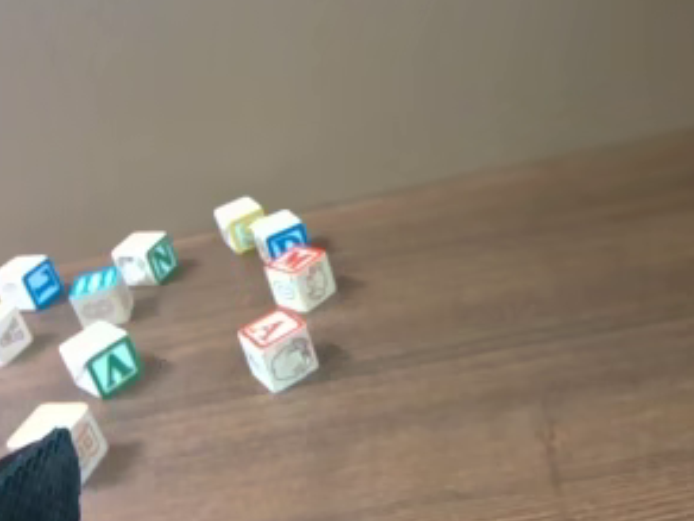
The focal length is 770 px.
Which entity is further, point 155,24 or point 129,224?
point 129,224

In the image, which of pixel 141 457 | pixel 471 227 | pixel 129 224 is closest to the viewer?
pixel 141 457

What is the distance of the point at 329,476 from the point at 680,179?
1.114 feet

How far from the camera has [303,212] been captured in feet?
2.129

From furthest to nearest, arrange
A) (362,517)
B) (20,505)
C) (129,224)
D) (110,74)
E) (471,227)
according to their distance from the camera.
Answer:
(129,224)
(110,74)
(471,227)
(362,517)
(20,505)

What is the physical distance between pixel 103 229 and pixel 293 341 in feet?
0.968

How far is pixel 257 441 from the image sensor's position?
41.3 centimetres

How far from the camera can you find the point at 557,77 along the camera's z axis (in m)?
0.589

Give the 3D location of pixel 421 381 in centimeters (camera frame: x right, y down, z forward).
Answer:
(4.1, 6.5, 41.9)

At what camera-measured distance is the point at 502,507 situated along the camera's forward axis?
332mm

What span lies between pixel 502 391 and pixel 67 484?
31.8 centimetres

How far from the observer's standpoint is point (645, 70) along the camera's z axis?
58.3 centimetres

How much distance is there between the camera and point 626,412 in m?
0.359

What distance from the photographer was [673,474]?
0.320 metres

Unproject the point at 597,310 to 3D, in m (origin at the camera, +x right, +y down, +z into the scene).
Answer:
(0.145, 0.029, 0.433)

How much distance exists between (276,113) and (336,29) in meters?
0.082

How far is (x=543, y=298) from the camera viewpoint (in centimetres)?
45.6

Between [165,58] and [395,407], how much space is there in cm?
33.6

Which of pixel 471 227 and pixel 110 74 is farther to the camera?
pixel 110 74

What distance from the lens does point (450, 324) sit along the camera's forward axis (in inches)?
18.07

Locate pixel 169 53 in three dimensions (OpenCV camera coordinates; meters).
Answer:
(-0.131, -0.156, 0.590)

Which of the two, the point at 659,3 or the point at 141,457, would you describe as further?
the point at 659,3

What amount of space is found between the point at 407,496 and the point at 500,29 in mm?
368
